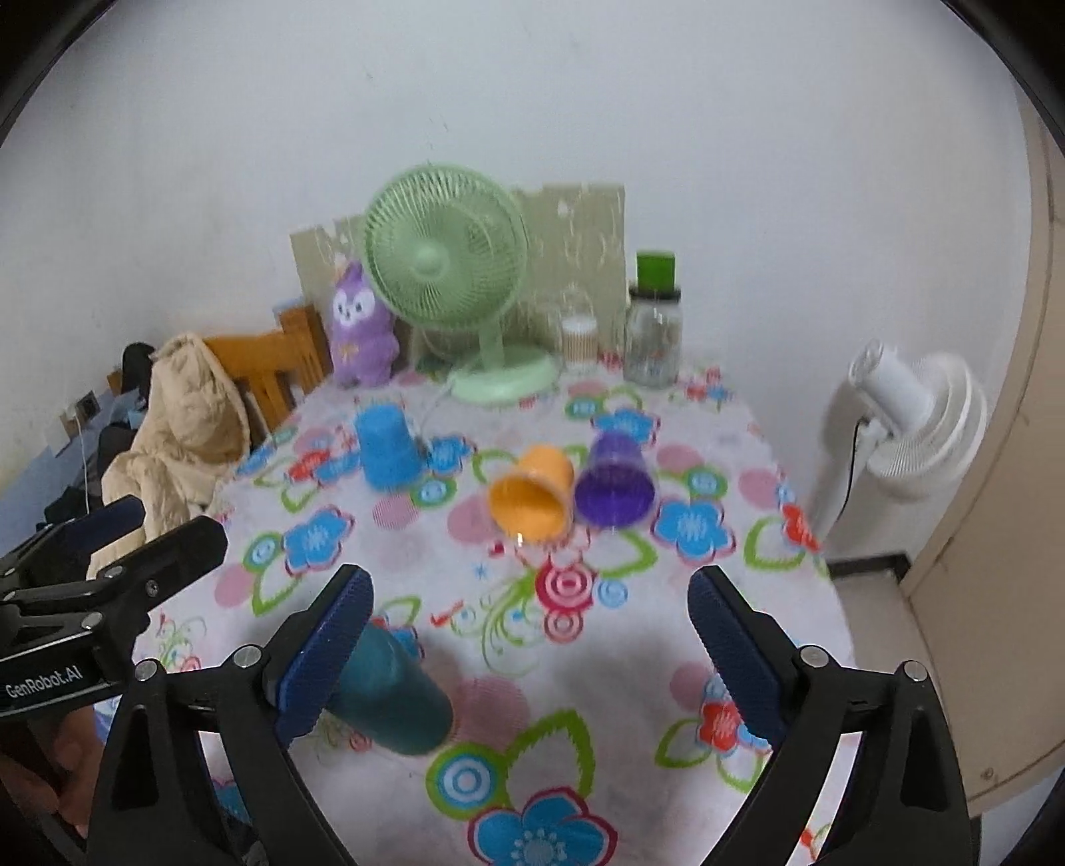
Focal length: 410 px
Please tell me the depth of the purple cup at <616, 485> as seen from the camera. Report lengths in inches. 15.7in.
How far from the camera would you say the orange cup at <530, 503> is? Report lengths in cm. 38.8cm.
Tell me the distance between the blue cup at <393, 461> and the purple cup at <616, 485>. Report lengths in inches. 8.9in.
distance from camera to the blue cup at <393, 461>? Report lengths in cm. 40.6cm.
